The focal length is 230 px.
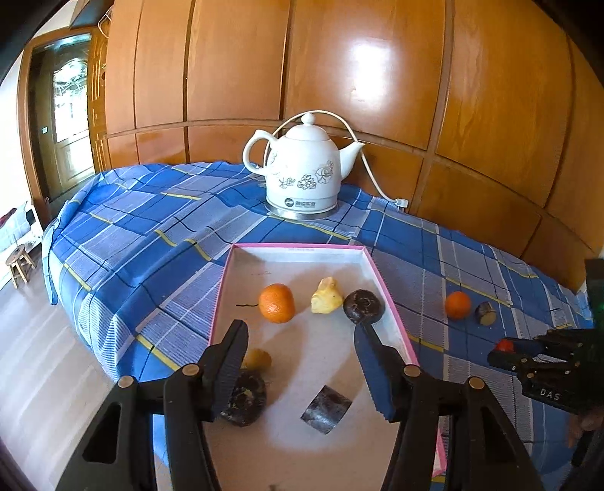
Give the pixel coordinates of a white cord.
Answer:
(372, 173)

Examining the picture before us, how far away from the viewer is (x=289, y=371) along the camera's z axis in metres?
0.20

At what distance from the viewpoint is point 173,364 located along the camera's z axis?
190mm

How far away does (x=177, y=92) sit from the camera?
56.6cm

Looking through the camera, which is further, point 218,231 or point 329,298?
point 218,231

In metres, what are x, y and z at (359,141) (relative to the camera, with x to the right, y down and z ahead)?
(0.145, -0.298, 0.495)

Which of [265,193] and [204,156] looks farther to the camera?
[204,156]

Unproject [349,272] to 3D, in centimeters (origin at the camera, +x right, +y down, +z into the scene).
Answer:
(7.0, 1.2, 32.4)

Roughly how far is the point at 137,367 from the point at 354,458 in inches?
9.14

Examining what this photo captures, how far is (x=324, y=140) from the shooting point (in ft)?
1.26

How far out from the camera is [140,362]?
18.9 cm

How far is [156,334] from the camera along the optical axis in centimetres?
21.4

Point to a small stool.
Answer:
(19, 262)

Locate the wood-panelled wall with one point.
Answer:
[378, 67]

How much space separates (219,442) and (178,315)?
0.15 metres

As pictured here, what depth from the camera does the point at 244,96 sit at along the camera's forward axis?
1.718ft

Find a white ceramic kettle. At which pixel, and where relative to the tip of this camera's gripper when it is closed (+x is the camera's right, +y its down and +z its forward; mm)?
[302,169], offset (5, -198, 252)

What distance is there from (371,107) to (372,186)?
0.666 feet

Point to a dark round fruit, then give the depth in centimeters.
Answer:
(363, 300), 24.9 centimeters

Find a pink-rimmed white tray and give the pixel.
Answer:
(298, 247)

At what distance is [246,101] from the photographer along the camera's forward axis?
0.53 metres

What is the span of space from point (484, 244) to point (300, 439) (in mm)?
589

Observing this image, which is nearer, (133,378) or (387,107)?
(133,378)
